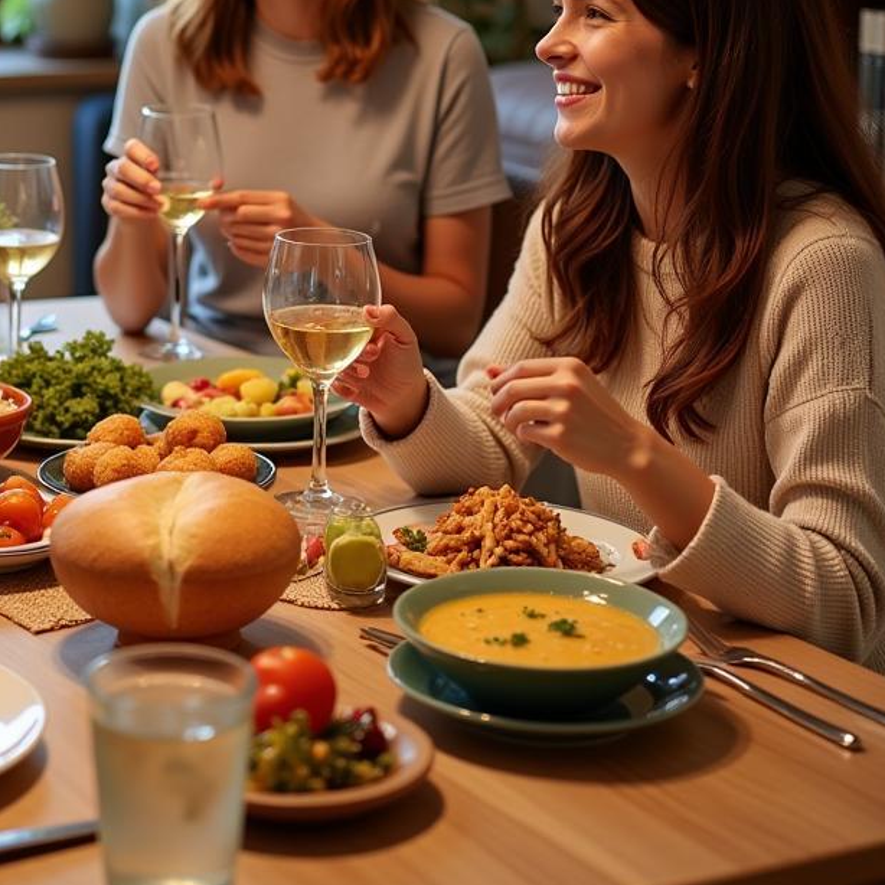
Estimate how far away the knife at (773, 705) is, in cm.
140.5
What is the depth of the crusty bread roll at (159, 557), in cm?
145.9
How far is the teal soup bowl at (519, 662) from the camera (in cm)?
141.6
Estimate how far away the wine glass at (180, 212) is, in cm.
238.5
